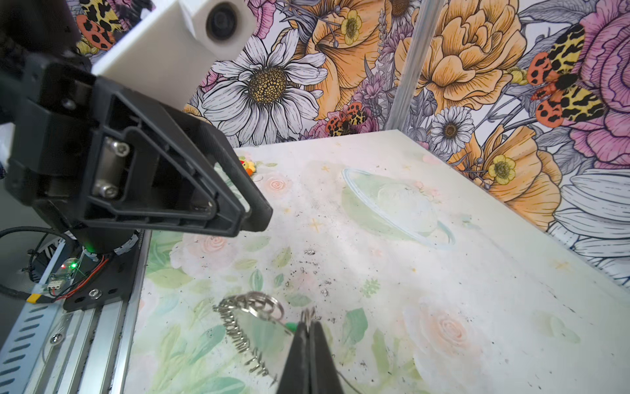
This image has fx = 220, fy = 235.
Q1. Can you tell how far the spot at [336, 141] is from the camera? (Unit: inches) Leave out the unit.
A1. 26.1

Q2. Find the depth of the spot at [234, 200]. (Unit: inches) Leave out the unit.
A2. 4.2

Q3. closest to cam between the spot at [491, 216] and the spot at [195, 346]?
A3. spot at [195, 346]

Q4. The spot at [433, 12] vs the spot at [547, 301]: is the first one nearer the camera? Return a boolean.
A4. false

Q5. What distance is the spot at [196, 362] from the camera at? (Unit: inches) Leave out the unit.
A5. 9.8

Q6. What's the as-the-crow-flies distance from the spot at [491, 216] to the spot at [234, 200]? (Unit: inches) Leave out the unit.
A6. 21.7

